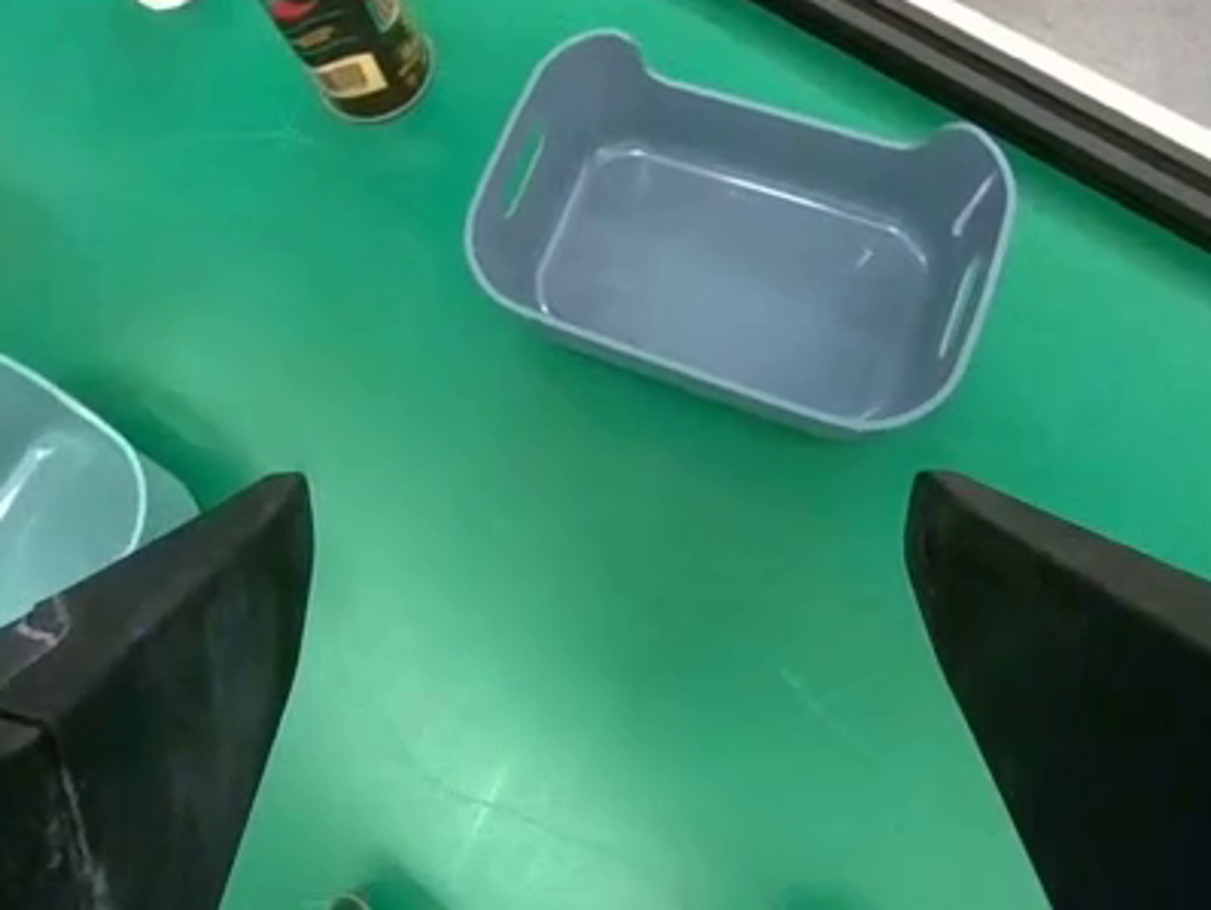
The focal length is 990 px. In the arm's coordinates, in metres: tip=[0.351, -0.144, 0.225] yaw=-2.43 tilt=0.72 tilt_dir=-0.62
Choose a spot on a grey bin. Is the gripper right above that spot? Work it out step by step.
Grey bin: pixel (737, 245)
Spot straight below the gripper: (716, 644)
Gap right in the picture: about 0.015 m
Gap up in the picture: about 0.140 m
Picture right, in the arm's axes = (cos(yaw), sin(yaw)) = (cos(-2.43), sin(-2.43)) = (-0.757, -0.653)
Picture up, in the arm's axes = (-sin(yaw), cos(yaw)) = (0.653, -0.757)
Move = gap right * picture right + gap up * picture up = 0.015 * (-0.757, -0.653) + 0.140 * (0.653, -0.757) = (0.080, -0.116) m
New position = tip + move = (0.351, -0.144) + (0.080, -0.116) = (0.431, -0.260) m
Distance to move = sqrt(0.080^2 + (-0.116)^2) = 0.141 m
Lined up (within 0.02 m)? 0.141 >= 0.02, so no
